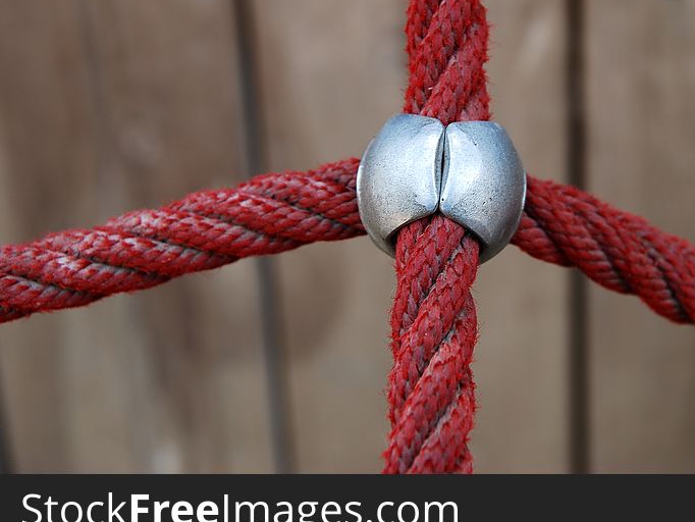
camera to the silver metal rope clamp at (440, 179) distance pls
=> About 0.252 m
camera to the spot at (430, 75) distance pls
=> About 0.266 m
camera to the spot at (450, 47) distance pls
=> About 0.266 m
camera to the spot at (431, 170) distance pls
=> About 0.250 m
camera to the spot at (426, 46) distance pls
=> About 0.265 m
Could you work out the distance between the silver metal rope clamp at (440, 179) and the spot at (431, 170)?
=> About 0.003 m
